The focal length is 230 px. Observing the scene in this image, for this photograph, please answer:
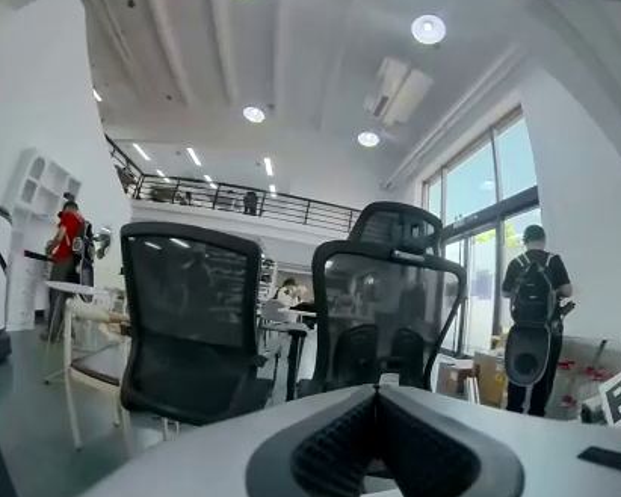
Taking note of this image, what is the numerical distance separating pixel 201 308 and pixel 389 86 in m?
4.98

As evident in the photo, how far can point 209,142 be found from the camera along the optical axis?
5740 millimetres

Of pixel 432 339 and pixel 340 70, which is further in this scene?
pixel 340 70

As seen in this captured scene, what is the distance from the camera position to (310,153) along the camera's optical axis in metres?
6.03

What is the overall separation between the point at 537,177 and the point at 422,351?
3.05 meters

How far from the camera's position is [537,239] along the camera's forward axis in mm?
1270

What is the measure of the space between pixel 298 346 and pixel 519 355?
147.9 centimetres

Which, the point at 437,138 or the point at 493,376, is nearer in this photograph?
the point at 493,376

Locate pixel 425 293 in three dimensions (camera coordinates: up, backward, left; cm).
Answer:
(-14.0, -63.7, -35.4)

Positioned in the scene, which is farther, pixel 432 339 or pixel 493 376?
pixel 493 376

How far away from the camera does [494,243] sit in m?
2.88

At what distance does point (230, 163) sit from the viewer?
19.574 feet

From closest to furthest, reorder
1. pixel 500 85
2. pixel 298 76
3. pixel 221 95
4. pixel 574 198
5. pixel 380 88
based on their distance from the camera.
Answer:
pixel 574 198 → pixel 500 85 → pixel 380 88 → pixel 298 76 → pixel 221 95

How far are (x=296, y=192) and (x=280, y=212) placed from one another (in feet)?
2.22

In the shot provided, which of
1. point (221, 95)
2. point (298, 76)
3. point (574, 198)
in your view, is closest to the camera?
point (574, 198)

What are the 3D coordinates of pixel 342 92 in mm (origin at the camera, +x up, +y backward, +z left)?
(3592, -4781, -553)

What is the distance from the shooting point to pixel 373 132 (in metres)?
5.42

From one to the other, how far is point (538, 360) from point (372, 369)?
53.35 inches

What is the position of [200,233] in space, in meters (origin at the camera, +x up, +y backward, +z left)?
(0.042, -0.604, 0.290)

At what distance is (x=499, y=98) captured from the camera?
263.6 cm

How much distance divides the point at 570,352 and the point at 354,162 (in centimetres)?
618.6

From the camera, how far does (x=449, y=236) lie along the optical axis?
406.0 centimetres

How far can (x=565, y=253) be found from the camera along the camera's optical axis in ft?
4.74
